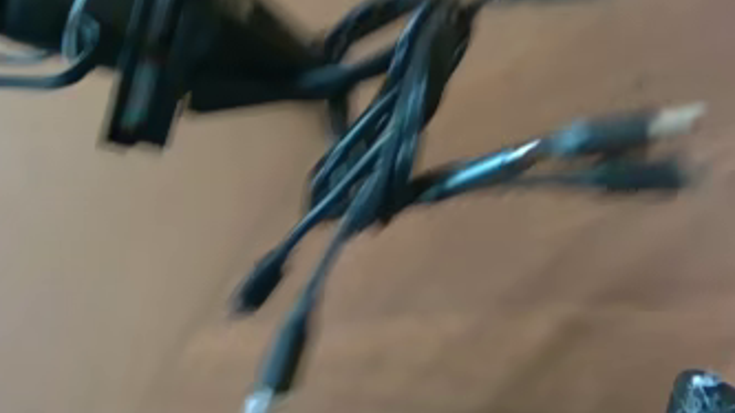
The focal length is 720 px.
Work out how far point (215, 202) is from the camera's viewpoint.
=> The camera is 109.9 centimeters from point (215, 202).
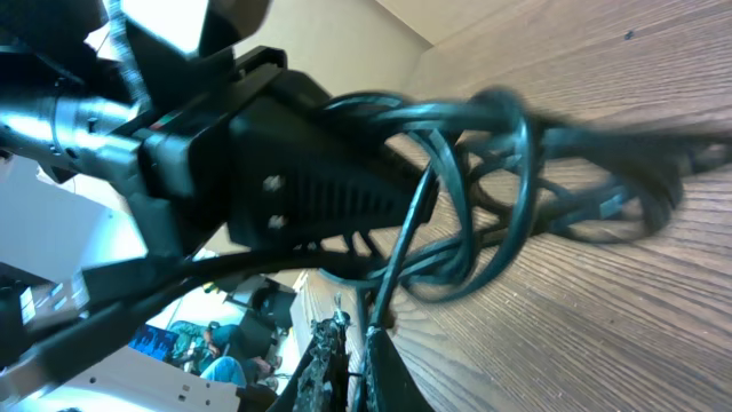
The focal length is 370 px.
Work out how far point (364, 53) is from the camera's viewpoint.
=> The camera is 100.9 centimeters from point (364, 53).
